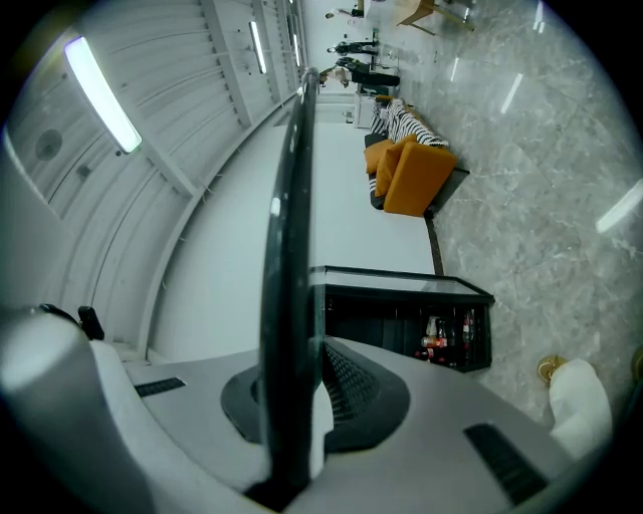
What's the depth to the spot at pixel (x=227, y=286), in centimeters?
117.1 cm
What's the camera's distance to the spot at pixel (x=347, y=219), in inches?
52.4 in
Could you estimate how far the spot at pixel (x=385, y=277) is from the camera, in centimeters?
92.7 cm
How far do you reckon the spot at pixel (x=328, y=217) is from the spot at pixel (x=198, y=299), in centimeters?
141.8 cm
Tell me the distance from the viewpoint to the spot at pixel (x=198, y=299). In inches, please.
44.8 in
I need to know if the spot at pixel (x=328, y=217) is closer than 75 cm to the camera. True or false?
false
